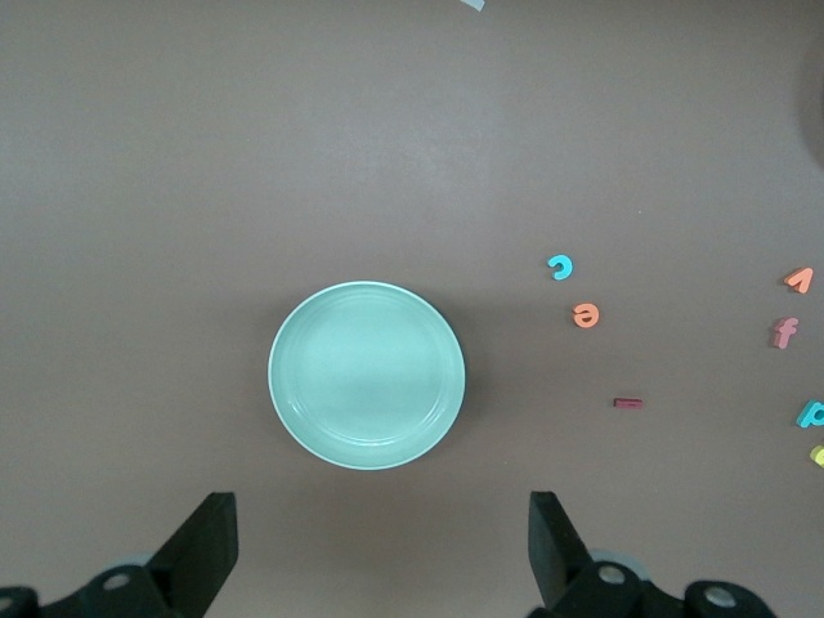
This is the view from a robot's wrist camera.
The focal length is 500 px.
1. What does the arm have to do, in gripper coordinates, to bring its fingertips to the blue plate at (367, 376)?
41 millimeters to the left; 34 millimeters down; 357 millimeters forward
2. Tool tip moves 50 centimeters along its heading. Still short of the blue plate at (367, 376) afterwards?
no
